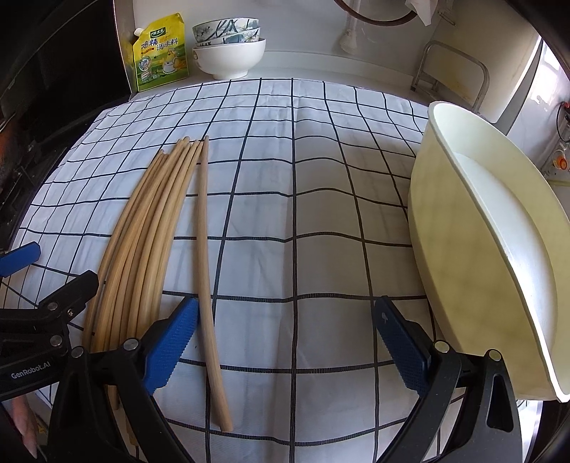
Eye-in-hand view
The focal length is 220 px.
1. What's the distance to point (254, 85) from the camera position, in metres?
About 0.262 metres from the camera.
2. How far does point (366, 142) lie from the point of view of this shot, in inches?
Depth: 8.3 inches.
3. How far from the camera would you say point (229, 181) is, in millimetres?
Around 165 millimetres.
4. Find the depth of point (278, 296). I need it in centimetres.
Approximately 12.1 centimetres.
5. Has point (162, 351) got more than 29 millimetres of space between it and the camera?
yes
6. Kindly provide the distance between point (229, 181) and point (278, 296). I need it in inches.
It comes to 3.9 inches.
